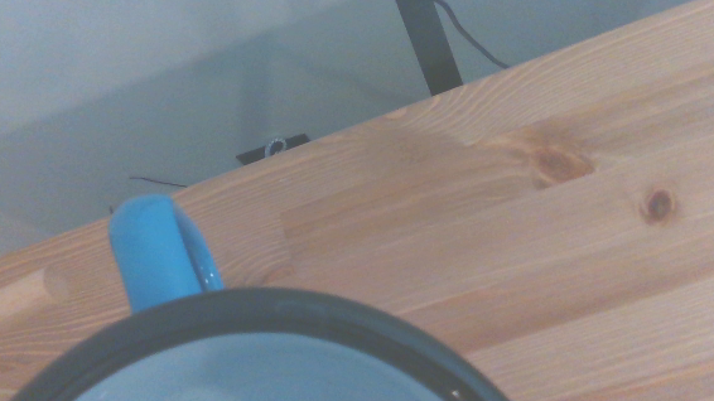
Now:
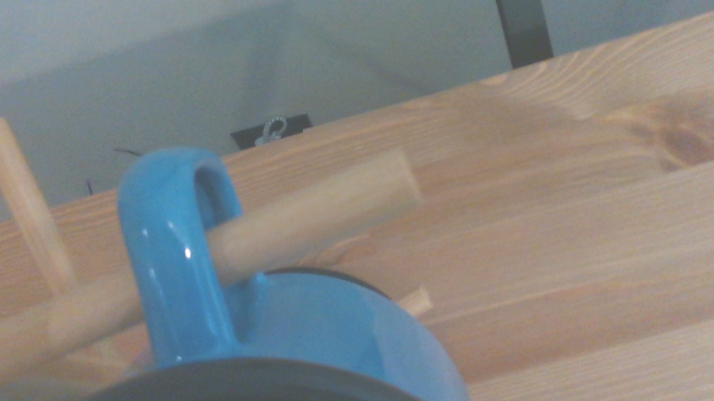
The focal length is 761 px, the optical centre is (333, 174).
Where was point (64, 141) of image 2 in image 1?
[83, 173]
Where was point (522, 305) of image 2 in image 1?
[415, 313]
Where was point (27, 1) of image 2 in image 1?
[28, 55]
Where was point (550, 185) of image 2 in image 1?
[440, 206]
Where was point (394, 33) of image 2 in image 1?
[373, 55]
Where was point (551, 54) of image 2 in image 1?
[458, 84]
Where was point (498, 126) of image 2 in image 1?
[398, 156]
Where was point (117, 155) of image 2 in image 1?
[134, 182]
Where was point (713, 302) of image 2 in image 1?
[576, 303]
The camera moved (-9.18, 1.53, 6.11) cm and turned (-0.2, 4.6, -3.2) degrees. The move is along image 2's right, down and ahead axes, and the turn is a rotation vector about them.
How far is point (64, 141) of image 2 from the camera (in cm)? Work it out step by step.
Match in image 1: (83, 173)
Lens distortion: small
Corrected for the turn = (83, 173) rotated by (0.2, -4.6, 3.2) degrees = (14, 154)
Disparity in x = 14 − 64 = -50 px
Pixels from centre = 14 − 333 = -319 px
Depth = (focal length × move right − pixels from centre × move ahead) / disparity = (761 × (-9.18) − (-319) × 6.11) / (-50) = (-6985.98 − (-1949.09)) / (-50) = -5036.89 / (-50) = 100.7 cm
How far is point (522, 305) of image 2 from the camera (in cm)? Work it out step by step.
Match in image 1: (415, 313)
Lens distortion: small
Corrected for the turn = (415, 313) rotated by (0.2, -4.6, 3.2) degrees = (346, 312)
Disparity in x = 346 − 522 = -176 px
Pixels from centre = 346 − 333 = 13 px
Depth = (focal length × move right − pixels from centre × move ahead) / disparity = (761 × (-9.18) − 13 × 6.11) / (-176) = (-6985.98 − 79.43) / (-176) = -7065.41 / (-176) = 40.1 cm
